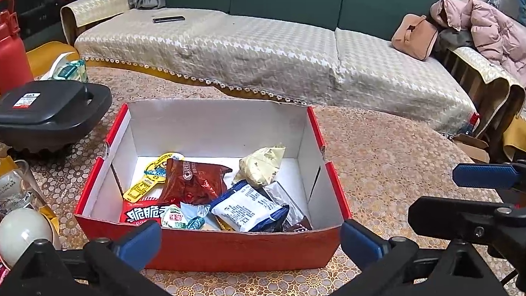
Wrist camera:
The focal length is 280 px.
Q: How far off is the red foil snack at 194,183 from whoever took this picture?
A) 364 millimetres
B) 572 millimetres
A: A
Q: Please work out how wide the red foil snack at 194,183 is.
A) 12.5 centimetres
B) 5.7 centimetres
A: B
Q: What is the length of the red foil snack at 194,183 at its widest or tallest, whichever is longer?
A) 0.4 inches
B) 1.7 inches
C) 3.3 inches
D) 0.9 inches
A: C
